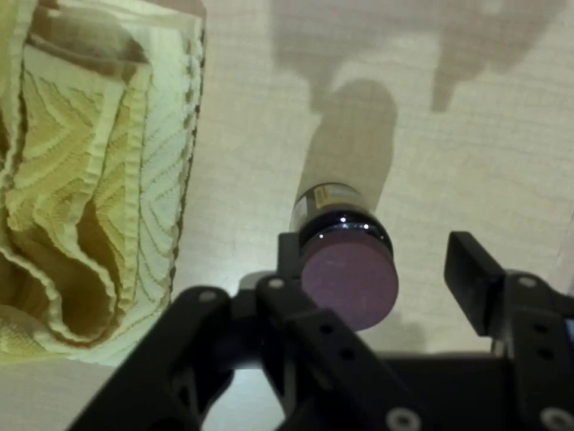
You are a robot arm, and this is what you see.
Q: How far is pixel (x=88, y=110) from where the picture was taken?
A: roughly 20.4 centimetres
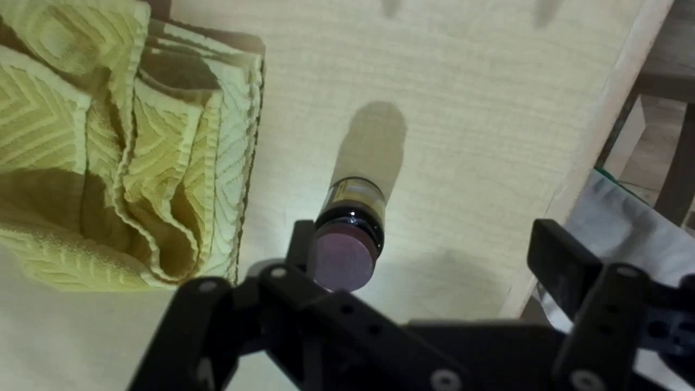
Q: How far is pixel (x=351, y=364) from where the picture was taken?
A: roughly 8.3 centimetres
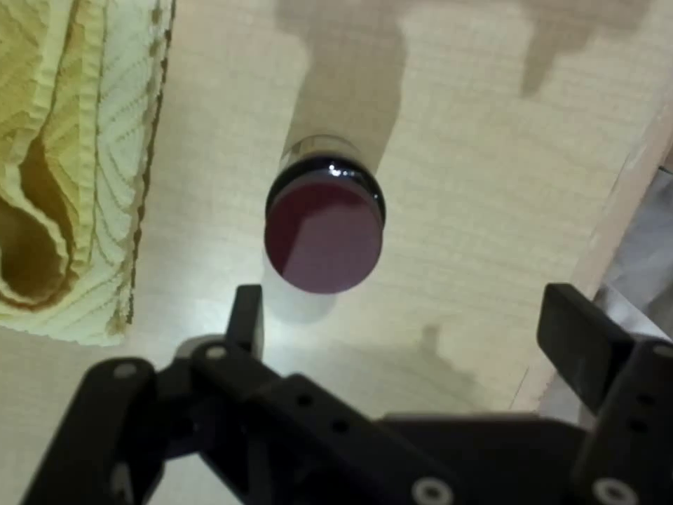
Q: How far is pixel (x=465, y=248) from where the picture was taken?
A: roughly 27.3 centimetres
